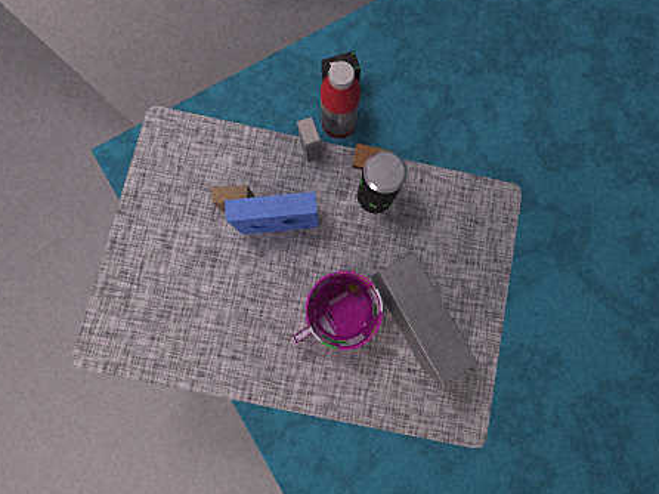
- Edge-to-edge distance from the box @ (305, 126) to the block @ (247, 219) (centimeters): 7.1
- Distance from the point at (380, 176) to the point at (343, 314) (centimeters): 21.3
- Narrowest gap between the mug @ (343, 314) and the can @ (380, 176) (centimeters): 9.6
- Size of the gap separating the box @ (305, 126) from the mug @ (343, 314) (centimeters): 17.2
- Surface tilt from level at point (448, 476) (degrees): 0
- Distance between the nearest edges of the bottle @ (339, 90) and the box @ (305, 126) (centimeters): 2.0
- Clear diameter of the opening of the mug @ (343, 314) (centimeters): 9.0
